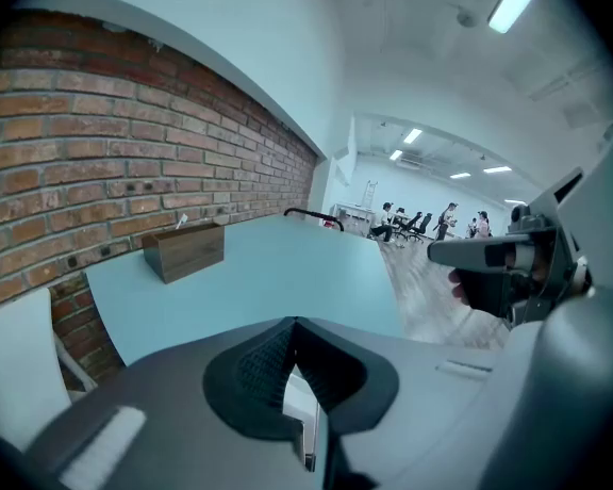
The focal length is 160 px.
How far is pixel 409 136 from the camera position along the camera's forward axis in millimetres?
3382

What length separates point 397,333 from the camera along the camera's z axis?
327mm

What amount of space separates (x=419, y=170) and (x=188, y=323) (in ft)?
22.65

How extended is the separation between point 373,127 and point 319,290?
4921mm

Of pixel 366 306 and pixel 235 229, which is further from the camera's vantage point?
pixel 235 229

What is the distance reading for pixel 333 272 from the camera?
549mm

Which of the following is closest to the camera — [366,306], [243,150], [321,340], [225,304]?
[321,340]

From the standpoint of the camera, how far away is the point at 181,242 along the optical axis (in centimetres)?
30.7

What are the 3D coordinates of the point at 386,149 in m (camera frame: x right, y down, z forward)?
(2.876, -3.289, 4.809)

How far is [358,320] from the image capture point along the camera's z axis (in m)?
0.35

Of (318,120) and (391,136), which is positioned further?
(391,136)

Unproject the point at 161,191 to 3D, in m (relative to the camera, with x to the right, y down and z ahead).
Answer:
(-0.483, -0.177, 0.394)

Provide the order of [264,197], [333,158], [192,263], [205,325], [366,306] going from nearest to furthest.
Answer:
1. [205,325]
2. [192,263]
3. [366,306]
4. [264,197]
5. [333,158]

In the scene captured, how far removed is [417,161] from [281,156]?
587.7 cm

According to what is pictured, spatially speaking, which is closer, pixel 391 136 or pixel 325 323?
pixel 325 323

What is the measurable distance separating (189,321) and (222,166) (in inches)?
25.63

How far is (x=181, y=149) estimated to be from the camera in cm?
40.9

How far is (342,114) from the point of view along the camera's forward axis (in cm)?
162.6

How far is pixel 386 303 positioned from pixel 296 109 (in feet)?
3.63

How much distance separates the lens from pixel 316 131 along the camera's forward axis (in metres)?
1.22

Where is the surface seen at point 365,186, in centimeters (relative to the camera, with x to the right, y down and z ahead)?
(215.0, -206.6, 541.2)

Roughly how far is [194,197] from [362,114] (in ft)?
7.31

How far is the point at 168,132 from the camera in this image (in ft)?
1.11
